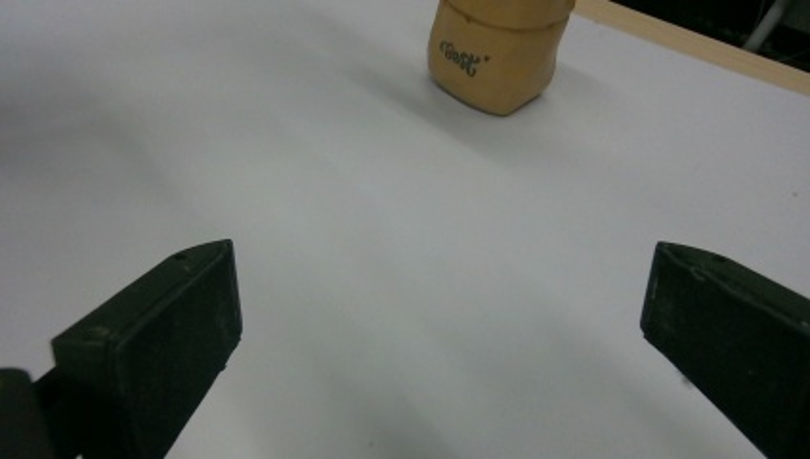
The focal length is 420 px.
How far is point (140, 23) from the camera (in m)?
0.348
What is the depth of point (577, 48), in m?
0.328
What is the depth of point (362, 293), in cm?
18.6
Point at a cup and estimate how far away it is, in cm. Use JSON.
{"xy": [497, 52], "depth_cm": 23.6}
